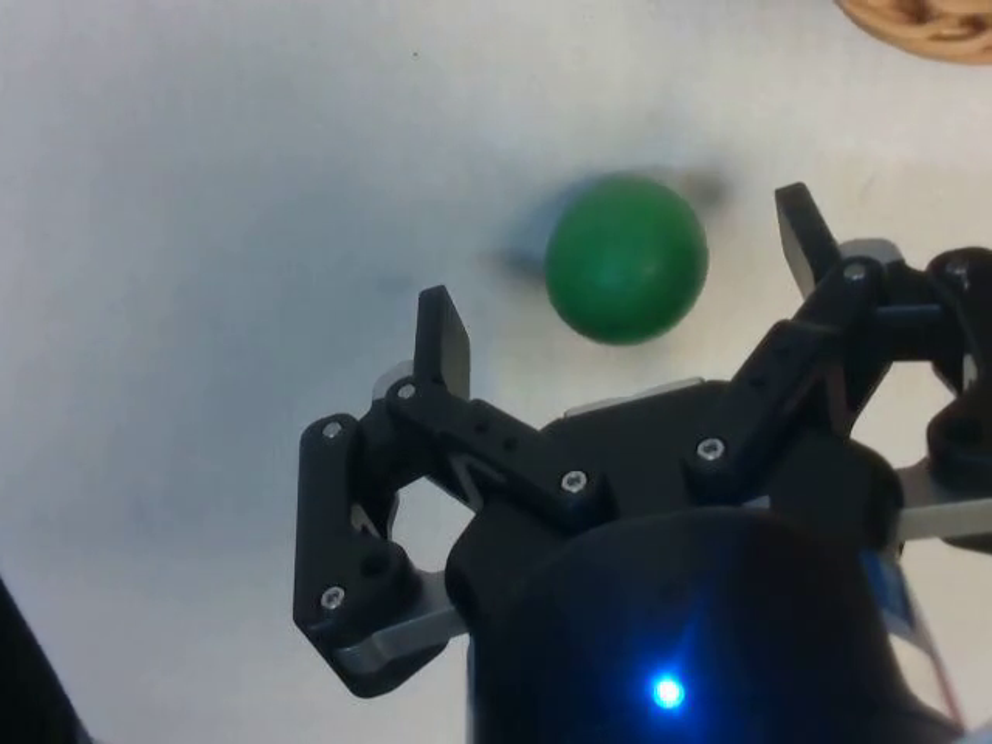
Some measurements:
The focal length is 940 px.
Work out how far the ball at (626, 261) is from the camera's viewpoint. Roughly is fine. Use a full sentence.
From the lens, the ball at (626, 261) is about 23 cm away.
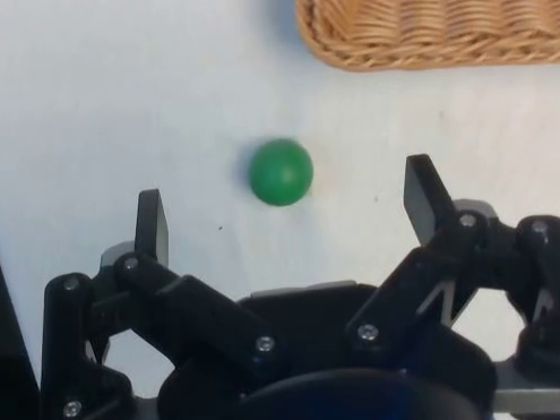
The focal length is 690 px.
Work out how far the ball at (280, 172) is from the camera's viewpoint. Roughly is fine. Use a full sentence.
From the lens, the ball at (280, 172) is about 44 cm away.
